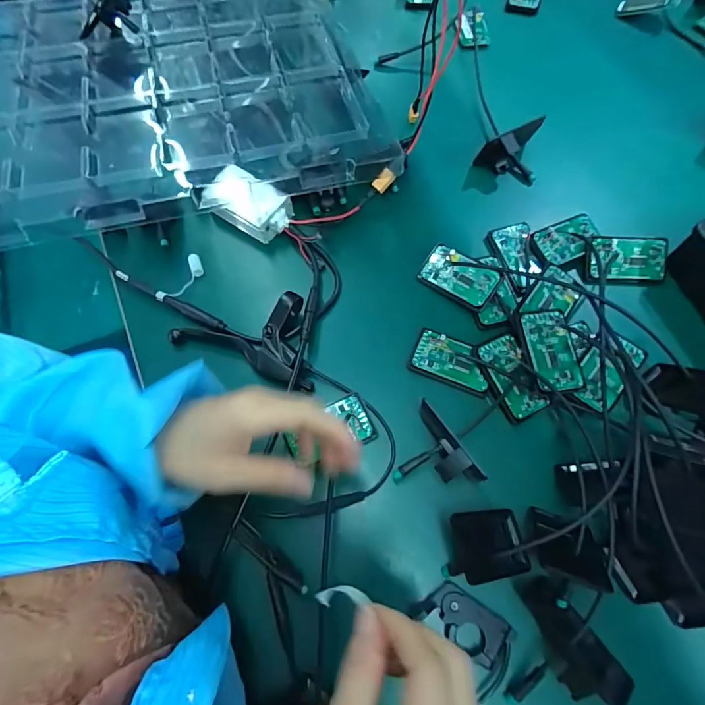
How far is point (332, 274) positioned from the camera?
0.478m

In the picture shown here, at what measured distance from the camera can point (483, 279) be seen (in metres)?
0.434

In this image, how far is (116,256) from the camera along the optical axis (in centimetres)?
50.8

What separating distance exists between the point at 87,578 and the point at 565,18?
850 mm

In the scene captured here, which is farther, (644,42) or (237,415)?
(644,42)

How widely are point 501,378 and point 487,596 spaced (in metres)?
0.183

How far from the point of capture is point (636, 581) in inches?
13.56

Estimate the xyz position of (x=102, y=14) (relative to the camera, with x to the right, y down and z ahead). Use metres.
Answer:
(-0.302, -0.408, 0.516)

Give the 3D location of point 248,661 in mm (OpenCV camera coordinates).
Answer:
(-81, 241, 334)

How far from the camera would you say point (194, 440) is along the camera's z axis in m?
0.251

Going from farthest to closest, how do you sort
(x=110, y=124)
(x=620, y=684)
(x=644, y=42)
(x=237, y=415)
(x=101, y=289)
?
1. (x=644, y=42)
2. (x=101, y=289)
3. (x=110, y=124)
4. (x=620, y=684)
5. (x=237, y=415)

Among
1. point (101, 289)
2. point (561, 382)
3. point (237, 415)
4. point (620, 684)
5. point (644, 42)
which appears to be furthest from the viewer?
point (644, 42)

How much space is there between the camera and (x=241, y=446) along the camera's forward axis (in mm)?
256

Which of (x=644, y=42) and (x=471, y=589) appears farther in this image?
(x=644, y=42)

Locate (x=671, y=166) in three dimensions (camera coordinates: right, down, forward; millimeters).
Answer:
(390, -227, 523)

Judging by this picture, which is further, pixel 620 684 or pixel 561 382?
pixel 561 382

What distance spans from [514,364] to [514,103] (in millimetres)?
395

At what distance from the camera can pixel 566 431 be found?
39.2cm

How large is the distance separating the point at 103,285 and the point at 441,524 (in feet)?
1.537

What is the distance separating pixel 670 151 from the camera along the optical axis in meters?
0.530

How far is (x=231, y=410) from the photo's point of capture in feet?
0.828

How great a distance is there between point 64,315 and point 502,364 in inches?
20.03

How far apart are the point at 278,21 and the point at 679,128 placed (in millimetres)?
529
